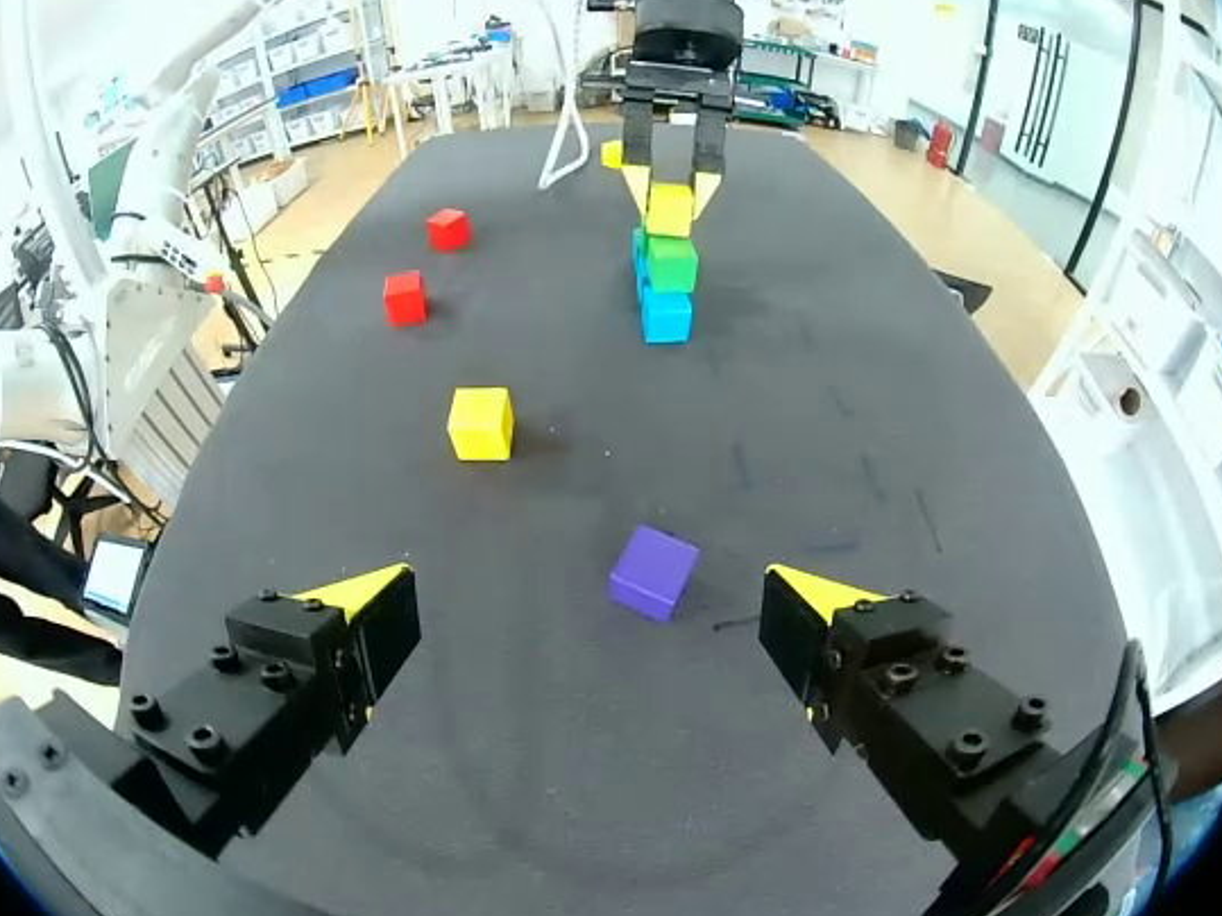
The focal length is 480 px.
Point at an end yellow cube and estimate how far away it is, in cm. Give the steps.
Location: (484, 420)
Edge pixels: (480, 388), (480, 459)
Apparent size = 459 − 388 = 71 px
Physical size ≈ 3.9 cm
Distance from the camera = focal length × physical size ÷ apparent size = 480 × 3.9 ÷ 71 = 26.4 cm
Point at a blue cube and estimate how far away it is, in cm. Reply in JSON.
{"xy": [665, 309], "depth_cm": 31.9}
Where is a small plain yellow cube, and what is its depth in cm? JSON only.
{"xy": [669, 200], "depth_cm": 30.9}
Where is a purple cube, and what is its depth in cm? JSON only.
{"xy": [654, 567], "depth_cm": 19.3}
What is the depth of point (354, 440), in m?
0.279
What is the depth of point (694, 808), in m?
0.144
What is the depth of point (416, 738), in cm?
16.3
